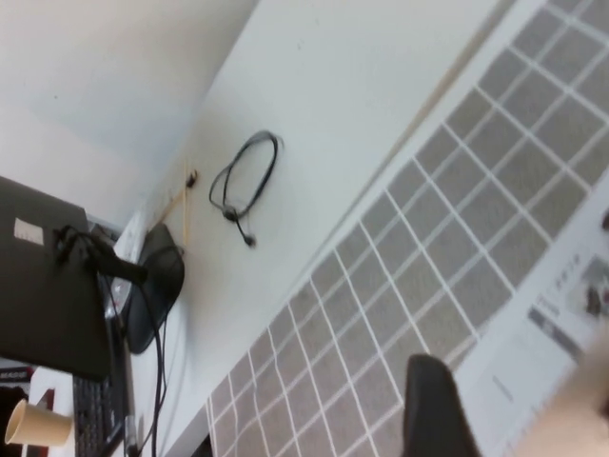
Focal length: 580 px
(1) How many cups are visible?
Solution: One cup.
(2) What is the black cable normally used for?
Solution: It is normally used to carry power or data between devices.
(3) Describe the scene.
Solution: A tilted view shows a white tabletop with a grey surface marked by a grid of white lines. A black cable lies on the white area, and dark computer equipment and a tan cup are at the left. Blurry dark gripper parts show at the bottom edge.
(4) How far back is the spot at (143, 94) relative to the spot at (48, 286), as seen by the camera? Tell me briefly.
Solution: 51.2 cm behind.
